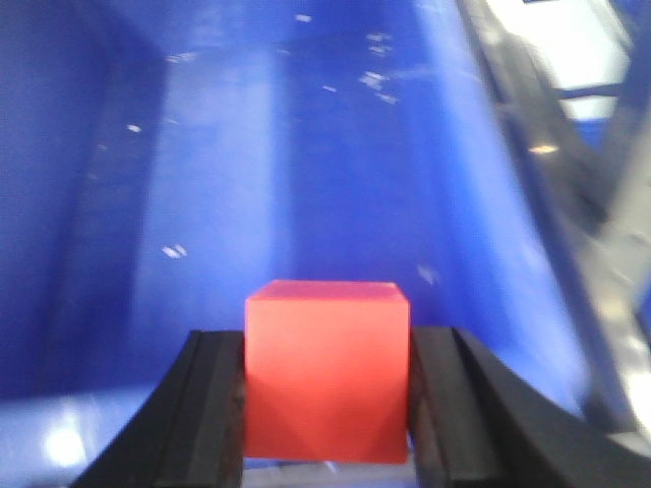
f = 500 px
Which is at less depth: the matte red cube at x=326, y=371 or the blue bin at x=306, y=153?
matte red cube
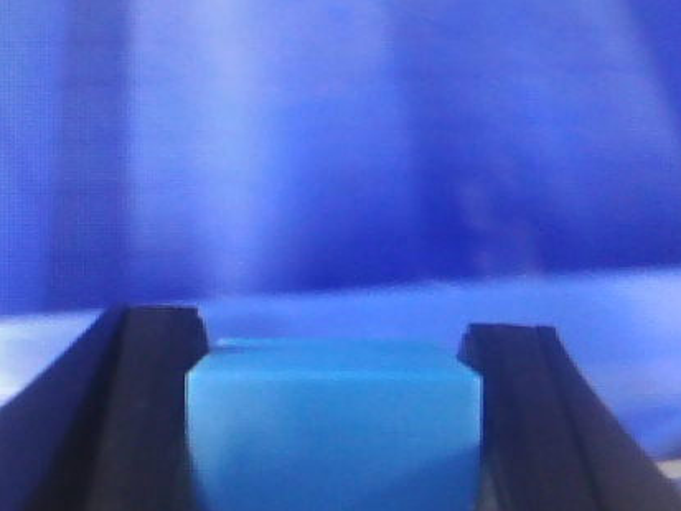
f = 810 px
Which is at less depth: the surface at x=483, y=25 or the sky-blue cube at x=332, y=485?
sky-blue cube at x=332, y=485
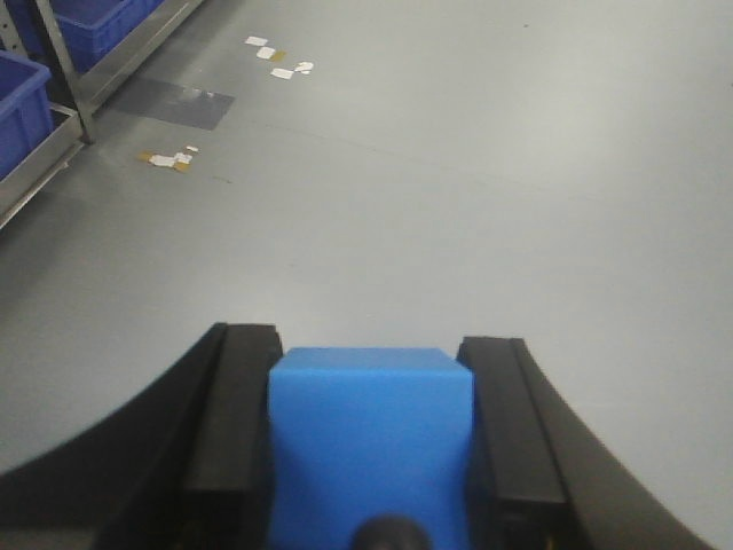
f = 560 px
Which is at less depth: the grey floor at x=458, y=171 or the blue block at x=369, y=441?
blue block
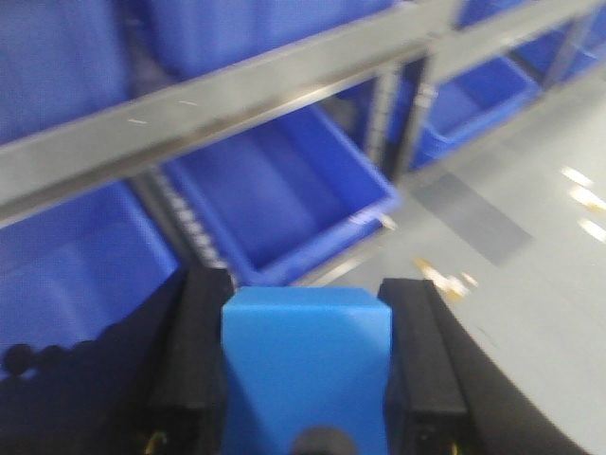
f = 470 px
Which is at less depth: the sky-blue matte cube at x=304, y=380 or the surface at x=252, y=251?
sky-blue matte cube at x=304, y=380
